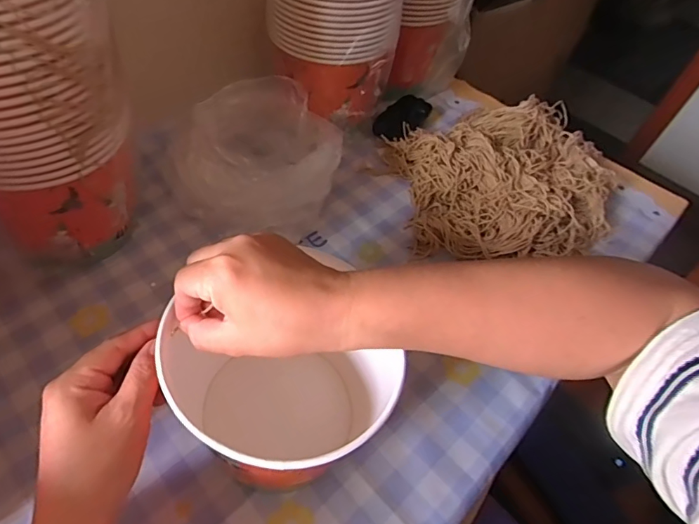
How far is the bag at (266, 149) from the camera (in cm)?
54.9
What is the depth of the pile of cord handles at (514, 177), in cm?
59.1
